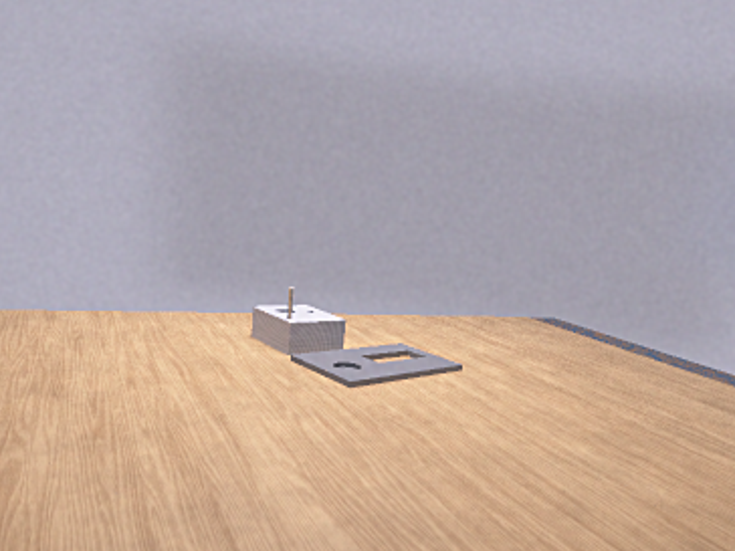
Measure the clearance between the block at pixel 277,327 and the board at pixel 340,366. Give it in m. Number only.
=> 0.019
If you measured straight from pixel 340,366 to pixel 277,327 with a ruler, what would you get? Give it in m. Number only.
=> 0.125
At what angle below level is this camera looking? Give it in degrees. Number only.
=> 7
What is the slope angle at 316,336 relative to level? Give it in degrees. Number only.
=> 90
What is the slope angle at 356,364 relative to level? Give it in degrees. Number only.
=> 2
